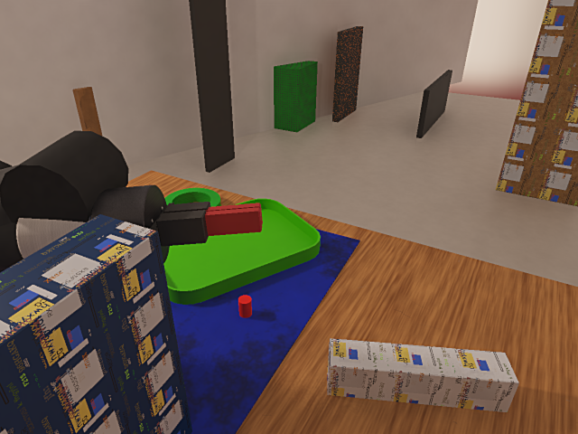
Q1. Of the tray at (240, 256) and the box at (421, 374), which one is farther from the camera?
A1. tray

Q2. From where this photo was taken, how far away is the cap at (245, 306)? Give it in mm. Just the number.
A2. 566

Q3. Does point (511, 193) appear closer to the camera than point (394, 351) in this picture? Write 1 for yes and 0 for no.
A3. 0

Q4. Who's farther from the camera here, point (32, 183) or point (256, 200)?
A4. point (256, 200)

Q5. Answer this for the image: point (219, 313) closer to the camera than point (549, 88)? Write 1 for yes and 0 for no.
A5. 1

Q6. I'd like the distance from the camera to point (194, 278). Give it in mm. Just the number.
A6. 643

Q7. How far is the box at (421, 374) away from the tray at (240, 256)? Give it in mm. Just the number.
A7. 343

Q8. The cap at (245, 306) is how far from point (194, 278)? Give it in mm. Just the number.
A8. 118

